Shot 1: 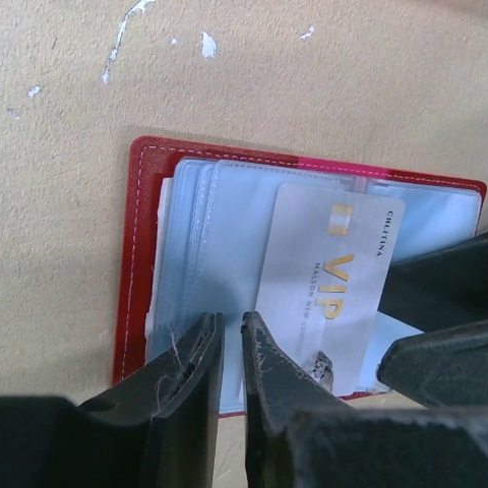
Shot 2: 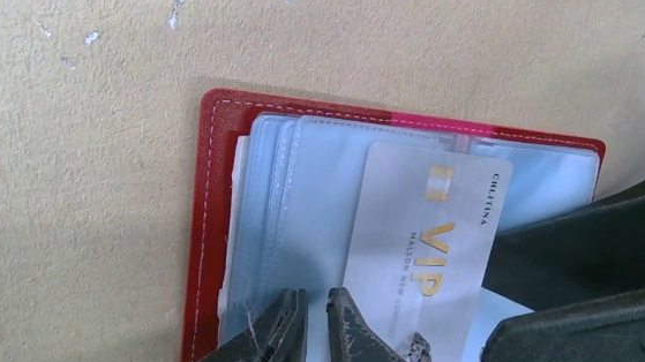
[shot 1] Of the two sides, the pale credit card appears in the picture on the right.
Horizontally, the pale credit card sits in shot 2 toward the right.
